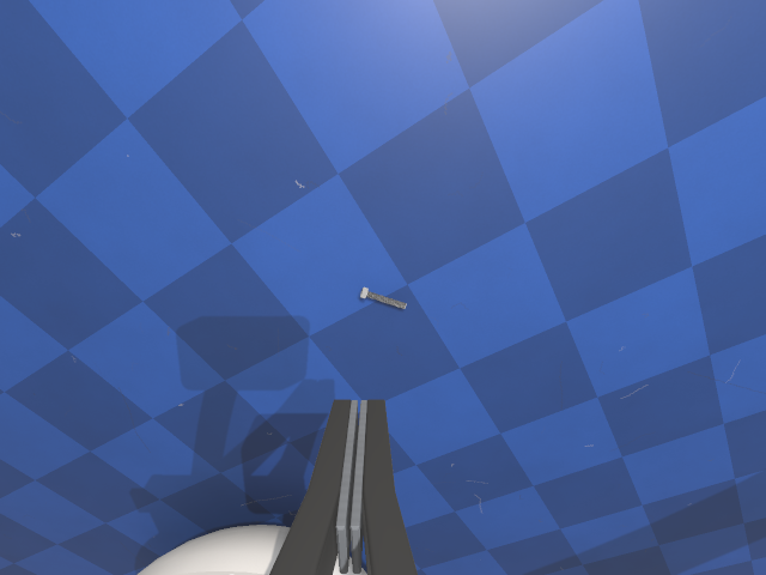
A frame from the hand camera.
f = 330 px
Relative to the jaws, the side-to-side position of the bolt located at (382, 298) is 0.3 inches right.
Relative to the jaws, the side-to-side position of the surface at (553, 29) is 2.5 inches right.
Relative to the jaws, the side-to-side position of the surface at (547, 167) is 2.7 inches right.
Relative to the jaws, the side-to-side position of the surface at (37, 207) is 5.2 inches left.
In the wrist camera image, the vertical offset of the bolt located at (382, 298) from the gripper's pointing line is 0.6 inches up.
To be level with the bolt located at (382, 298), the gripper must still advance 2.2 inches.
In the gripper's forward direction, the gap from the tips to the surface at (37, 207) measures 2.3 inches.
